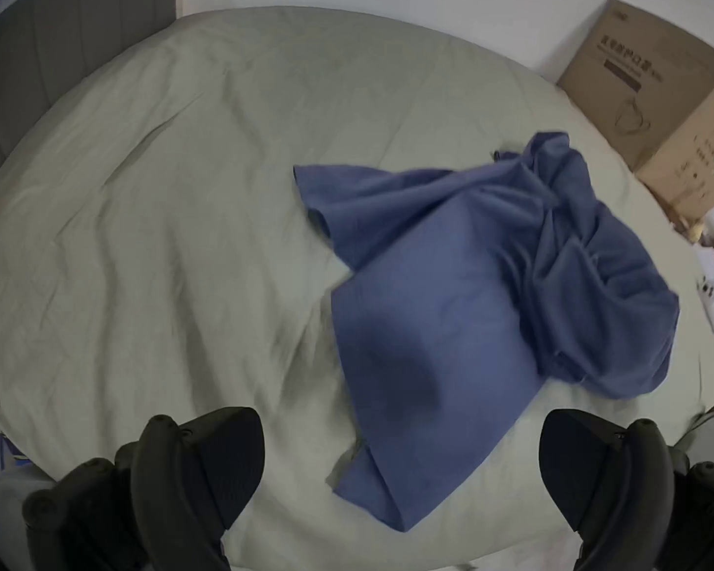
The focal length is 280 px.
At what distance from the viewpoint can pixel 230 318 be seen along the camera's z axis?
159mm

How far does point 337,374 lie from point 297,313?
0.04 metres

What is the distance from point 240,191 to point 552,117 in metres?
0.64

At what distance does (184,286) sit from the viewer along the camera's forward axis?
16.3 cm

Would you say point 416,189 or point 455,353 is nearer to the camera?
point 455,353

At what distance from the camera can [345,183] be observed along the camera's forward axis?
8.27 inches

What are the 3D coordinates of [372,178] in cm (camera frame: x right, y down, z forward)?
(1.1, -8.7, 21.7)

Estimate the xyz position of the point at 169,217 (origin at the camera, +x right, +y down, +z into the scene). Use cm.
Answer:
(-14.7, -5.0, 18.4)

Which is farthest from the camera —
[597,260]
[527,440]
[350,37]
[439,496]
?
[350,37]

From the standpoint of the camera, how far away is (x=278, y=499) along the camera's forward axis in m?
0.12

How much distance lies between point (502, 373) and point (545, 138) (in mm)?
279

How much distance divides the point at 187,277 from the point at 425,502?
0.20 m

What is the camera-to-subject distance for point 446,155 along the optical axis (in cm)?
26.3

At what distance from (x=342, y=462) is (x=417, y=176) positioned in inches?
8.65

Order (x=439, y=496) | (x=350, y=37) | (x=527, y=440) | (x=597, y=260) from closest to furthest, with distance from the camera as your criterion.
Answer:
(x=439, y=496), (x=527, y=440), (x=597, y=260), (x=350, y=37)

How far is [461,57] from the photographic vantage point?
1.664 ft

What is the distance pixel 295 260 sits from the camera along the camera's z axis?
0.18m

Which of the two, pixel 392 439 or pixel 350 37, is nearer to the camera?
pixel 392 439

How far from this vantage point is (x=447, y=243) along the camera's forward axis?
18.3 cm

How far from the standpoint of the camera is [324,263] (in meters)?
0.18

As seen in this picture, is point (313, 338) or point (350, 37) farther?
point (350, 37)

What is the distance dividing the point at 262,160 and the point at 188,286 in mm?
127

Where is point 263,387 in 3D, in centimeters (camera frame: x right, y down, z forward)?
(-5.3, 5.6, 14.4)
